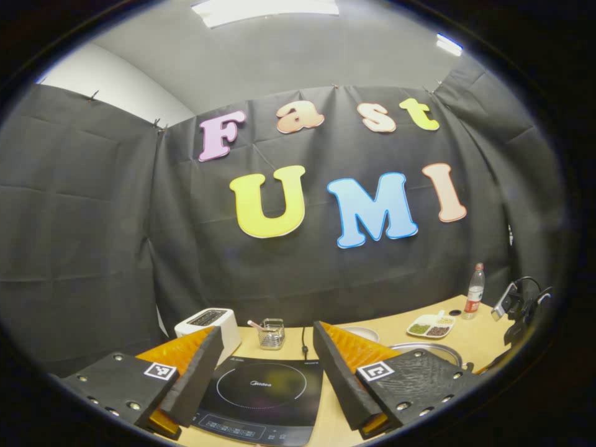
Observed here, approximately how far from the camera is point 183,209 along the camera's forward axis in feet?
2.980

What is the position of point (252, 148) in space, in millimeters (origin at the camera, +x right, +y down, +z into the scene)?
(-223, -440, 936)

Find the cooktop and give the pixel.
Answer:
(260, 397)

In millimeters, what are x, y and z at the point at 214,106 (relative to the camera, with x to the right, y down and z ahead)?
(-1145, -1987, 2259)

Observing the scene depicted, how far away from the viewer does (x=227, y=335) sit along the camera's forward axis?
1.773 ft

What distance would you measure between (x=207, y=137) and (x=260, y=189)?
551 millimetres

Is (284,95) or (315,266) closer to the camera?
(315,266)

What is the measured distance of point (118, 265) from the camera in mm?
628

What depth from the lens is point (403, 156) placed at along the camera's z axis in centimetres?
86.3

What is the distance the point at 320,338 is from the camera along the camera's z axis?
12.6 cm

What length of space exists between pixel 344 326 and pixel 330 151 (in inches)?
35.26

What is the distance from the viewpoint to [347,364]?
8.2cm

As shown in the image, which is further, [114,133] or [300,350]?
[114,133]

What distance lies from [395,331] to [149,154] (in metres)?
1.706

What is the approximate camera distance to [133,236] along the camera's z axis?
76.4 cm

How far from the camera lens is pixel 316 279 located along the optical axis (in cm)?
83.1

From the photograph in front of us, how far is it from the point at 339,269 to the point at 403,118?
3.367 feet

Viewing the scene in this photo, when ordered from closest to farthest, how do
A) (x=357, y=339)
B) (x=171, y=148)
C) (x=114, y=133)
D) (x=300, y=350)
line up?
(x=357, y=339)
(x=300, y=350)
(x=114, y=133)
(x=171, y=148)
